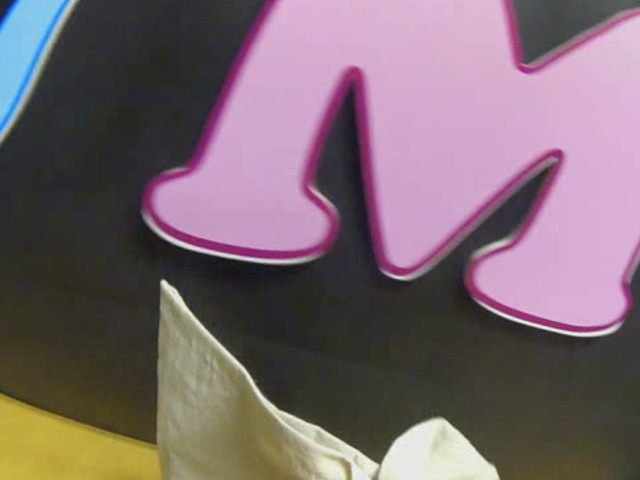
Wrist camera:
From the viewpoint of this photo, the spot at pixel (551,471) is 38.8cm away.
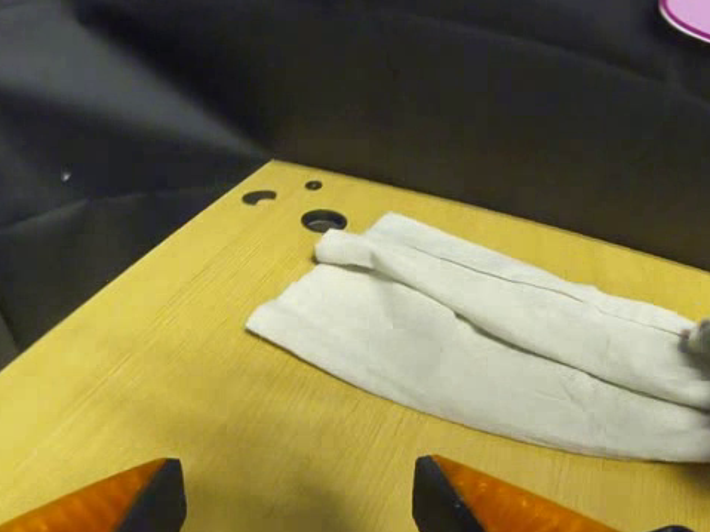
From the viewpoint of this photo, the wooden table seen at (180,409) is 32.0cm away.
